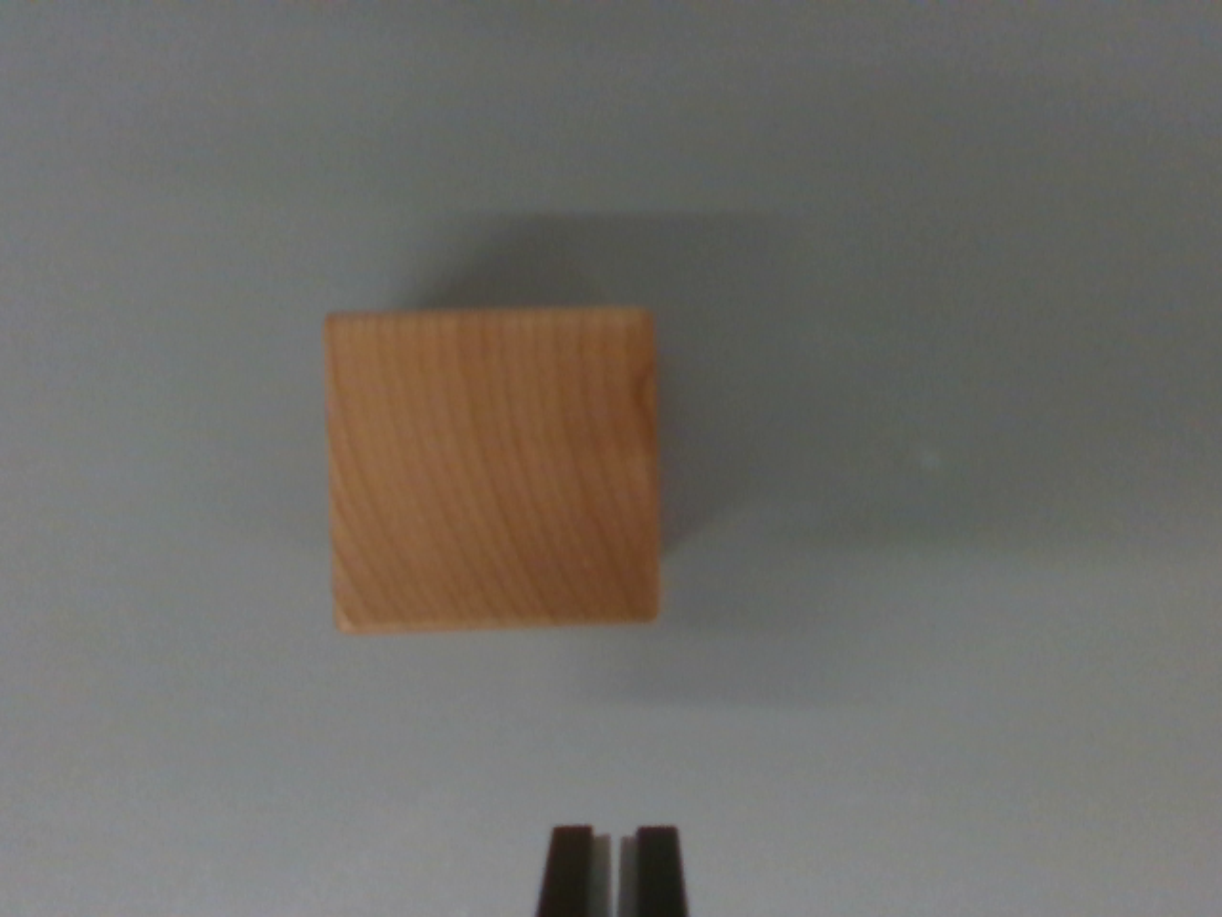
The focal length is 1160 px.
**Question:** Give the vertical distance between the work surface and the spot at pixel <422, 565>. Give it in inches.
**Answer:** 1.7

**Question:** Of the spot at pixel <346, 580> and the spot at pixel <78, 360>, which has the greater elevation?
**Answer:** spot at pixel <346, 580>

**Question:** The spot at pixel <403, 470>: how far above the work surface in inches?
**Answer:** 1.7

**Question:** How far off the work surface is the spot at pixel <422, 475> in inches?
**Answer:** 1.7

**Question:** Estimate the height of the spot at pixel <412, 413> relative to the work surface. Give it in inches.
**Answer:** 1.7

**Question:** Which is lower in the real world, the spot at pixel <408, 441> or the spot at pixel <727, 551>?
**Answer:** spot at pixel <727, 551>

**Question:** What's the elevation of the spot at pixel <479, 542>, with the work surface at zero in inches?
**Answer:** 1.7

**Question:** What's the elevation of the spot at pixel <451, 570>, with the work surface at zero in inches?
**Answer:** 1.7

